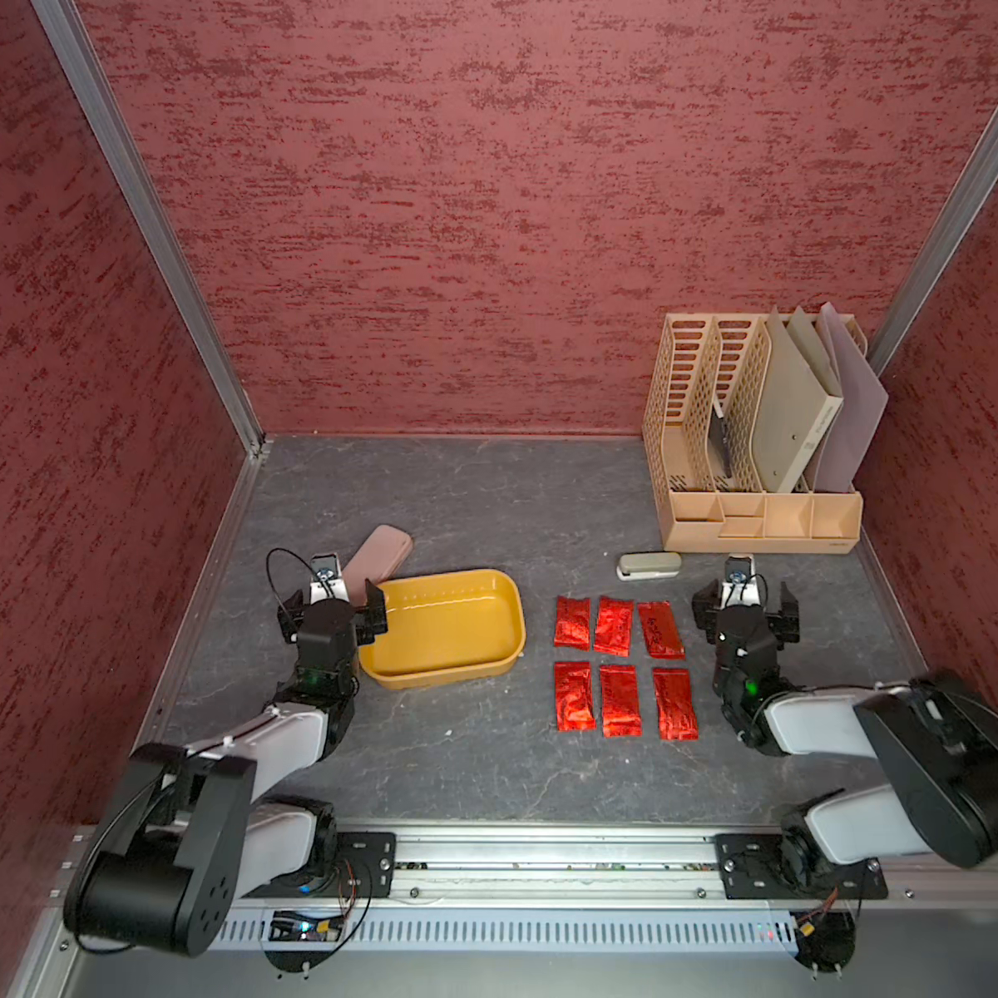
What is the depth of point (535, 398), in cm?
119.3
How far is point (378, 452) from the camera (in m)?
1.213
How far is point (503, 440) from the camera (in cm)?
124.5
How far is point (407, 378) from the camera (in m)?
1.158
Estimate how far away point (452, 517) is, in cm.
111.3
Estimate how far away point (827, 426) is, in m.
0.908
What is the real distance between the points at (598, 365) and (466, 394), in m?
0.262
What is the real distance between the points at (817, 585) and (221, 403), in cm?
114.4
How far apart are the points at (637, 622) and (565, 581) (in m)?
0.139
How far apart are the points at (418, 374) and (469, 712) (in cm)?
62.6
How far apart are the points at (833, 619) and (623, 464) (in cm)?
45.7
